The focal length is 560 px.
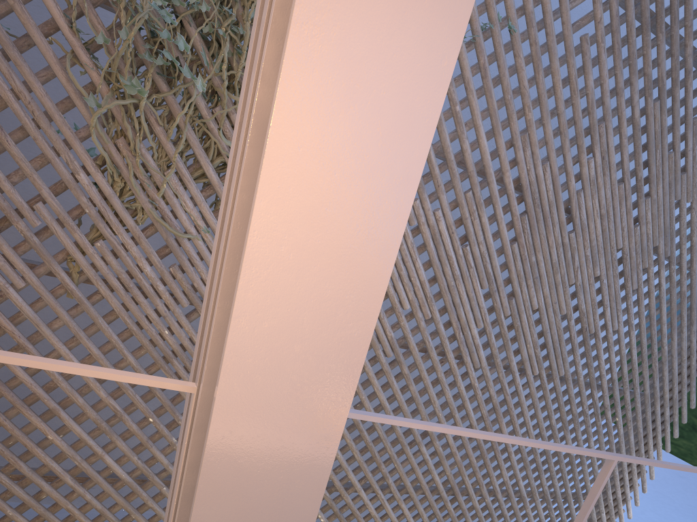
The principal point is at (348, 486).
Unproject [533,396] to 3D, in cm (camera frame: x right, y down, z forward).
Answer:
(102, -49, 308)

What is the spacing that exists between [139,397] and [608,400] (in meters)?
2.68

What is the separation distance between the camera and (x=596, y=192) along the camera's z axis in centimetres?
259

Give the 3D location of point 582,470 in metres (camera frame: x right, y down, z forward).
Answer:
(1.53, -0.10, 3.65)

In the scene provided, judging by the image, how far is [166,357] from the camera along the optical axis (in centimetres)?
208

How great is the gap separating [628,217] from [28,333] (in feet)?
10.5

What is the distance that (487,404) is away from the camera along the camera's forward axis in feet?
9.92

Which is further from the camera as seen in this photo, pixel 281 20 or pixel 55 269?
pixel 55 269

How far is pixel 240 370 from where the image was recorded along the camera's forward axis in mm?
561

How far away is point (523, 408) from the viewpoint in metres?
3.09

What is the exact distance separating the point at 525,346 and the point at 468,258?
0.62m

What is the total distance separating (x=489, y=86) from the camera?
212 centimetres

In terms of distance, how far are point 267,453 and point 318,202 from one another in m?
0.25

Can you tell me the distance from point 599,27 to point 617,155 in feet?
6.26

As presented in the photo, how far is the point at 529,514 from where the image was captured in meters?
3.60

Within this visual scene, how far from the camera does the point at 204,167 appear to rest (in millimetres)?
1835

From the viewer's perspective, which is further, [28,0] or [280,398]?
[28,0]

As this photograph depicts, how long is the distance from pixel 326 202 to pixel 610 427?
3448 mm

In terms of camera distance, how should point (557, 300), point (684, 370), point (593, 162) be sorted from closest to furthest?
point (593, 162)
point (557, 300)
point (684, 370)

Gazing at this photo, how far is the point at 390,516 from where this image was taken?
3.04m

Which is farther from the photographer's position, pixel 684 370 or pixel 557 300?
pixel 684 370

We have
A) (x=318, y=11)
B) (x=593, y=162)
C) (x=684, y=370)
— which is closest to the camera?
(x=318, y=11)

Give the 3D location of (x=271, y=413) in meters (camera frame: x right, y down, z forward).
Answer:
(-0.08, -0.08, 0.60)
